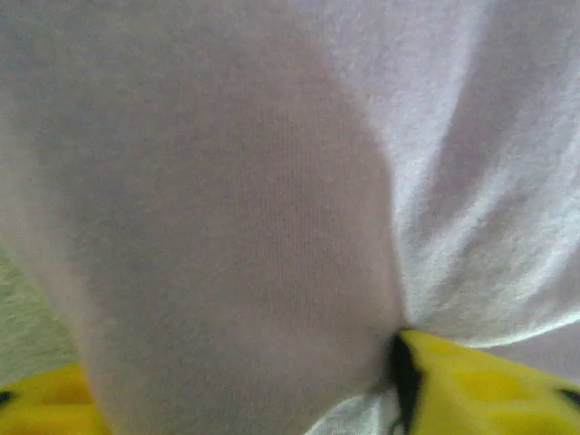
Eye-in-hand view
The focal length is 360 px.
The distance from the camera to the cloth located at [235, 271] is 8.3 cm.
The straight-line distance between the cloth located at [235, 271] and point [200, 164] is 2.6 cm.
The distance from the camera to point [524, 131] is 8.5 cm.
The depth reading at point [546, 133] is 8.5 cm.
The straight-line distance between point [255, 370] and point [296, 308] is 1.7 cm.
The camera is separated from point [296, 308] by 8.9 cm.
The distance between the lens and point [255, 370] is 8.4 cm.
